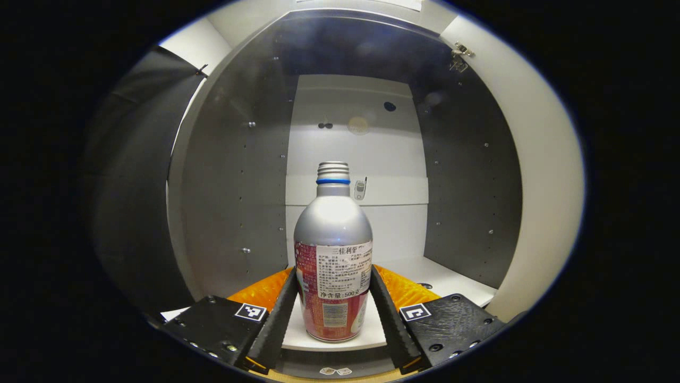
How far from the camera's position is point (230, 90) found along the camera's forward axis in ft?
0.351

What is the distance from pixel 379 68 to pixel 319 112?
0.230 meters

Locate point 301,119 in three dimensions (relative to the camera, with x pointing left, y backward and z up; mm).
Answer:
(89, -367, 203)

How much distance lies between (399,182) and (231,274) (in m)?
0.361

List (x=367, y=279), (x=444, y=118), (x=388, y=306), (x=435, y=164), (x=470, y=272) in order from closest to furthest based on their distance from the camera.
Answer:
(x=388, y=306) → (x=367, y=279) → (x=470, y=272) → (x=444, y=118) → (x=435, y=164)

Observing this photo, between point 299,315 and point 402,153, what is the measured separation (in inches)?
16.21

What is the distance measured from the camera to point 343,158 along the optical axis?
0.363 m

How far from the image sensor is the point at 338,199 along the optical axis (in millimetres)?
113

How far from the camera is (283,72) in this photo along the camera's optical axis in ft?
0.798

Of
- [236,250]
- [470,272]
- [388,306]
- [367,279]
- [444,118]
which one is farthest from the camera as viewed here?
[444,118]

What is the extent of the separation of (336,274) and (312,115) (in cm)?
39.2

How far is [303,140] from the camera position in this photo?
362 mm

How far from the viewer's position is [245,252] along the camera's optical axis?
0.160 metres

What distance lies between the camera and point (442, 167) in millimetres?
315

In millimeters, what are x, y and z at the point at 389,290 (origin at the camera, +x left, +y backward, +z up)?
(-35, -95, -75)

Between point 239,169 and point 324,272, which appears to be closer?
point 324,272

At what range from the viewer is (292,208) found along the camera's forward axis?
343 millimetres

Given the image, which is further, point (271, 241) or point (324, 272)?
point (271, 241)

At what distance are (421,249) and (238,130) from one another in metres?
0.450

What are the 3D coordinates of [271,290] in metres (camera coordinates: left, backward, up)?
(0.048, -0.096, -0.078)

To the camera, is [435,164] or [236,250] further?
[435,164]

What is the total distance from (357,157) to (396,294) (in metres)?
0.323

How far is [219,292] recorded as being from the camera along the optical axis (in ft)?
0.309
